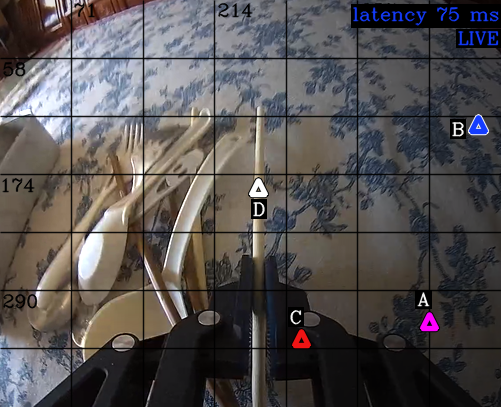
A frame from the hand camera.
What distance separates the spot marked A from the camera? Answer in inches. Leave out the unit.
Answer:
4.1
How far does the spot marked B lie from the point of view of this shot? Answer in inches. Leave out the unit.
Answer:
6.3
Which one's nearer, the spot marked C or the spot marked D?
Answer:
spot marked C
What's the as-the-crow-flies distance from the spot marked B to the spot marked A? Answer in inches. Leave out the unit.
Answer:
6.6
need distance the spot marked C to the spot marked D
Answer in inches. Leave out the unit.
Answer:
3.4
